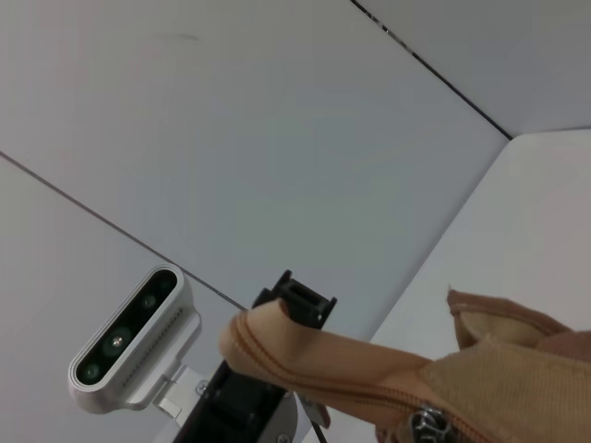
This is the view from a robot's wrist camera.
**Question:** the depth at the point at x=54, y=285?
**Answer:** around 67.5 cm

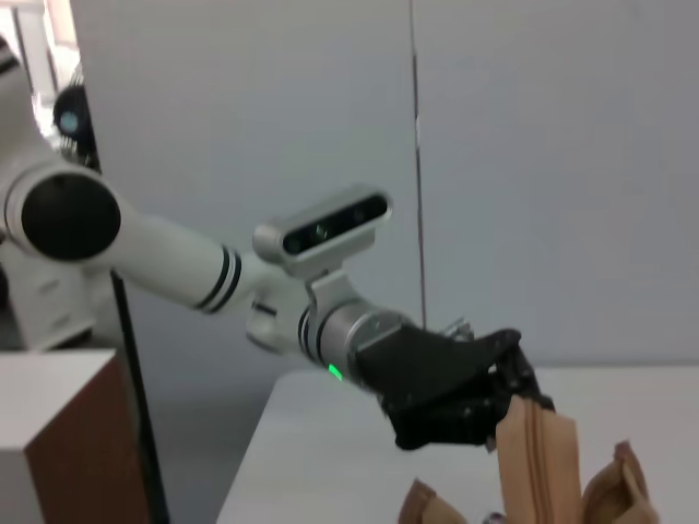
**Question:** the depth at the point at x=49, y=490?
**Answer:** around 113.7 cm

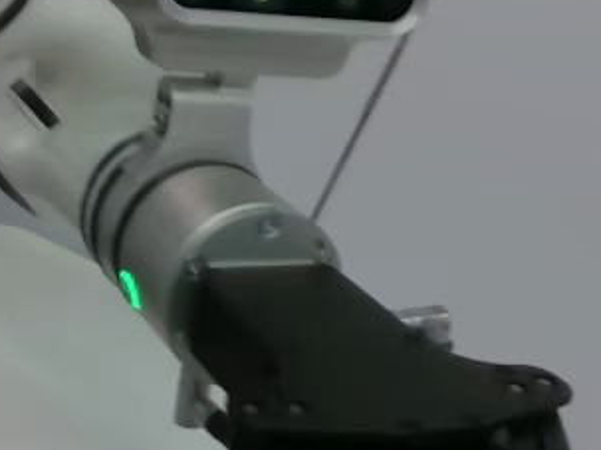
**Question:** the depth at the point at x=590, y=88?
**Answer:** around 71.1 cm

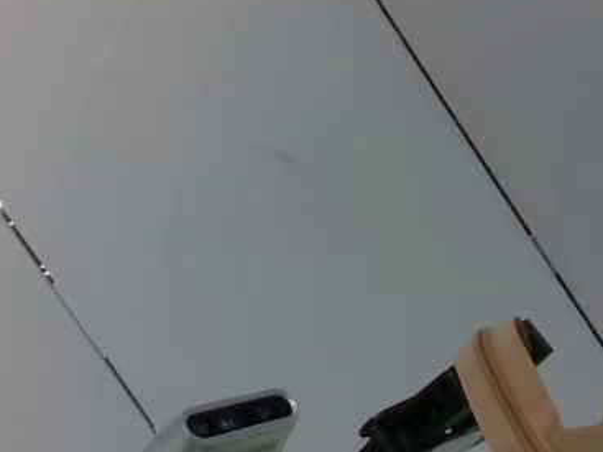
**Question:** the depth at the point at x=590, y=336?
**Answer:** around 98.6 cm

